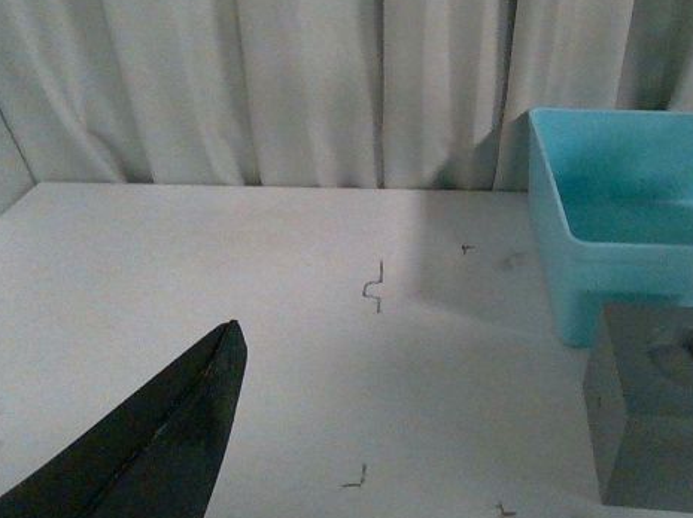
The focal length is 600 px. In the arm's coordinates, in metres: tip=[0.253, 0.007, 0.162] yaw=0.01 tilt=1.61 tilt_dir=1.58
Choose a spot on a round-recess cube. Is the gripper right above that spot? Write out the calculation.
Round-recess cube: at (674, 411)
Spot straight below the gripper: below the image
Error right in the image ≈ 0.129 m
Error up in the image ≈ 0.142 m
Image right, in the arm's axes = (cos(yaw), sin(yaw)) = (cos(0.01), sin(0.01)) = (1.000, 0.010)
Image up, in the arm's axes = (-sin(yaw), cos(yaw)) = (-0.010, 1.000)
Move = error right * image right + error up * image up = 0.129 * (1.000, 0.010) + 0.142 * (-0.010, 1.000) = (0.128, 0.143) m
Target = tip + move = (0.253, 0.007) + (0.128, 0.143) = (0.381, 0.150) m
Length of the move = sqrt(0.128^2 + 0.143^2) = 0.192 m
Lined up (within 0.02 m)? 0.192 >= 0.02, so no
